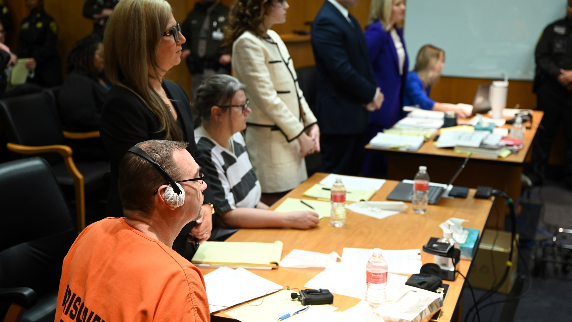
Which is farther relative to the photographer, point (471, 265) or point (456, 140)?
point (456, 140)

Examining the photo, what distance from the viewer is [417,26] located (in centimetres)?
581

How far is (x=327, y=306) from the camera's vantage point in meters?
1.45

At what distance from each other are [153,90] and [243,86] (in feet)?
1.85

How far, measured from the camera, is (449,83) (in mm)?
5738

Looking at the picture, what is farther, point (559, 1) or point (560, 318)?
point (559, 1)

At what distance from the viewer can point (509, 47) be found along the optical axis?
542 cm

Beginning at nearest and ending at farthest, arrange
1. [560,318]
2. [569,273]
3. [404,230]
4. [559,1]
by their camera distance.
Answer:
[404,230] < [560,318] < [569,273] < [559,1]

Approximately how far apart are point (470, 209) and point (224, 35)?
1.49m

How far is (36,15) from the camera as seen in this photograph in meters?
6.19

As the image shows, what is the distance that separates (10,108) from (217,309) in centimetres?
249

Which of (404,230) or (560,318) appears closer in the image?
(404,230)

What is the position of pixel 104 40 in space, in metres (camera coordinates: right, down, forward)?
(-0.56, -0.37, 1.58)

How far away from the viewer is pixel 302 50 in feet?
16.9

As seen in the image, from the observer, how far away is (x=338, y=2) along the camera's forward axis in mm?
3195

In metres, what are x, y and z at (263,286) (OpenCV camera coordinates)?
(-0.07, 0.38, 1.54)

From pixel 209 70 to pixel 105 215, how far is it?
367 centimetres

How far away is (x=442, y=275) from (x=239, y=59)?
149cm

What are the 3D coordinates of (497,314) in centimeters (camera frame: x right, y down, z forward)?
(106, 77, 259)

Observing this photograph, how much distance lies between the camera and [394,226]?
2051mm

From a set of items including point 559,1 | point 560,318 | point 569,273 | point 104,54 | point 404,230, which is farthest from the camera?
point 559,1

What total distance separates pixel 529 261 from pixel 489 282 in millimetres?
602

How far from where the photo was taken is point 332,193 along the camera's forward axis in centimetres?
209
